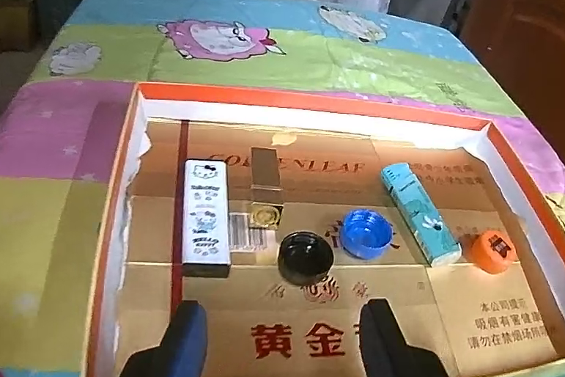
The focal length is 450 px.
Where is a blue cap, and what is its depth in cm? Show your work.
Location: (366, 235)
Edge pixels: (338, 227), (392, 241)
Apparent size = √((392 - 338)² + (241 - 227)²) = 56 px
Actual size ≈ 3.4 cm
Distance from the camera = focal length · actual size / apparent size = 450 · 3.4 / 56 = 27.3 cm
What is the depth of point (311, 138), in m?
0.346
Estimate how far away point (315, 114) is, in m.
0.341
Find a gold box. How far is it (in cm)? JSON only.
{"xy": [267, 189], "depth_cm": 25.9}
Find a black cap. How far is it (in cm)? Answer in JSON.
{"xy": [305, 257], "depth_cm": 24.2}
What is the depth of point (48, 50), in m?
0.388
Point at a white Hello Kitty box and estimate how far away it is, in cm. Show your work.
Location: (206, 216)
Edge pixels: (180, 219), (229, 217)
Apparent size = √((229 - 180)² + (219 - 217)²) = 49 px
Actual size ≈ 2.7 cm
Distance from the camera = focal length · actual size / apparent size = 450 · 2.7 / 49 = 24.8 cm
